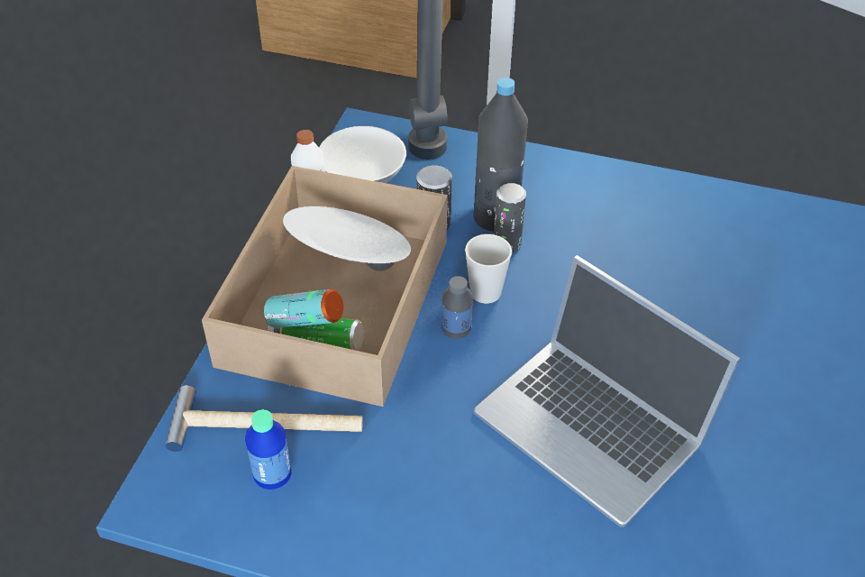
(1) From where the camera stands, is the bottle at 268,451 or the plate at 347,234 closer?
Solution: the bottle
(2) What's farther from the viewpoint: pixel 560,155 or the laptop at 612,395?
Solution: pixel 560,155
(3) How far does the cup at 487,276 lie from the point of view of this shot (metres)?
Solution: 1.72 m
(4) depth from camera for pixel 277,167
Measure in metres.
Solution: 3.03 m
